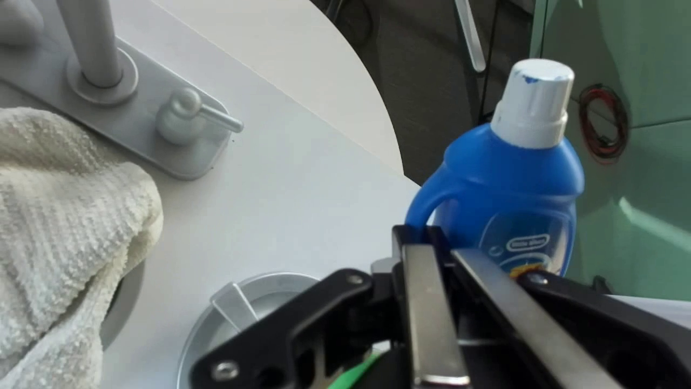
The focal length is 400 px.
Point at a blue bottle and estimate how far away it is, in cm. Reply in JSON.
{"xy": [502, 189], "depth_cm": 13.4}
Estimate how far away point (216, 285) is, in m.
0.265
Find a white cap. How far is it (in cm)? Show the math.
Position in the image: (529, 120)
Edge pixels: (522, 147), (544, 59)
Size in the image = √((544 − 522)² + (147 − 59)²) = 91 px
True size ≈ 2.8 cm
Distance = focal length × true size / size in the image = 400 × 2.8 / 91 = 12.3 cm
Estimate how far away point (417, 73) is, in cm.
184.4
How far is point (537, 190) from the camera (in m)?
0.131
